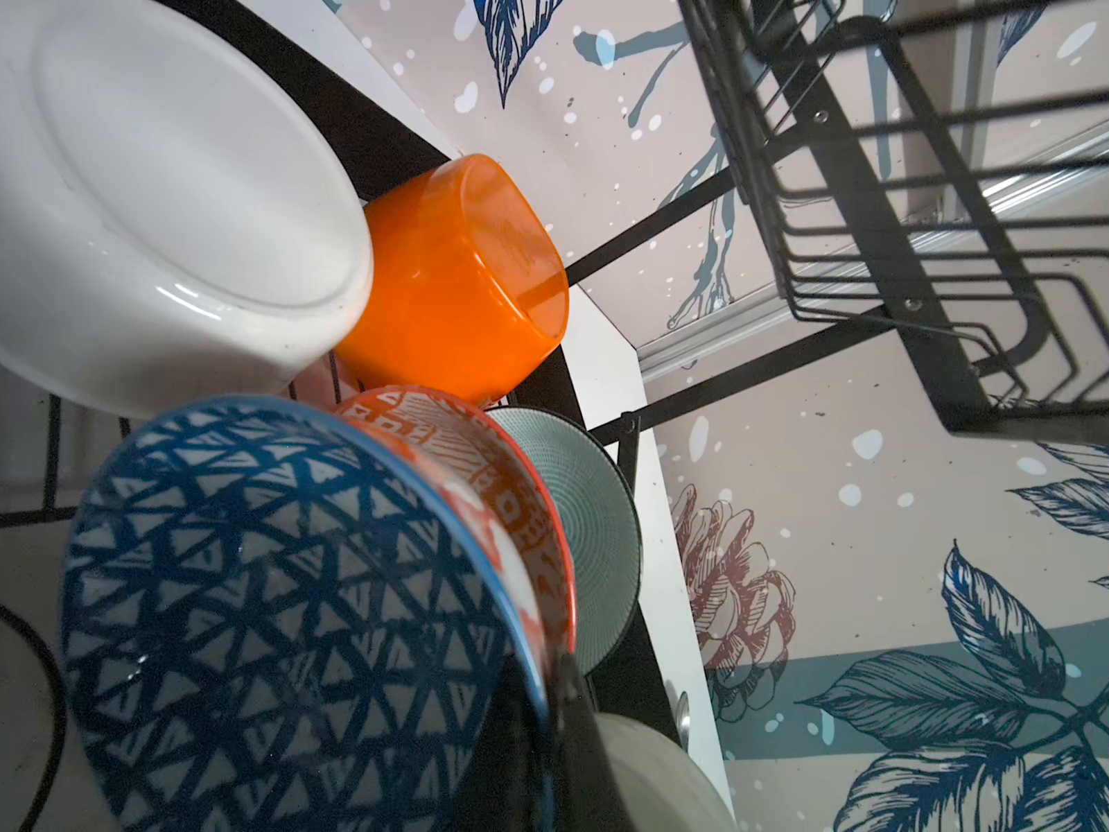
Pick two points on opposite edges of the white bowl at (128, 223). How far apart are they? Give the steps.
Real size ≈ 10.7 cm
Opposite edges: (41, 385), (227, 44)
Size in the image = √((227 − 41)² + (385 − 44)²) = 388 px
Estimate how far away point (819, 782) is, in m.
0.480
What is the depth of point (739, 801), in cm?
51.5
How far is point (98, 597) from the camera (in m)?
0.110
